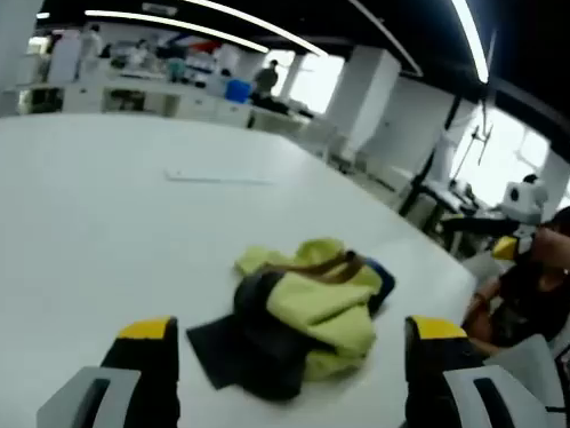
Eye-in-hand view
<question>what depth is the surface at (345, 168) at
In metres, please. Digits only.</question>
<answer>3.663</answer>
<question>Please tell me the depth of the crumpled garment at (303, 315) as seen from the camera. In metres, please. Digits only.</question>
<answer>0.217</answer>
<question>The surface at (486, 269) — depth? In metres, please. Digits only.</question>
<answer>1.234</answer>
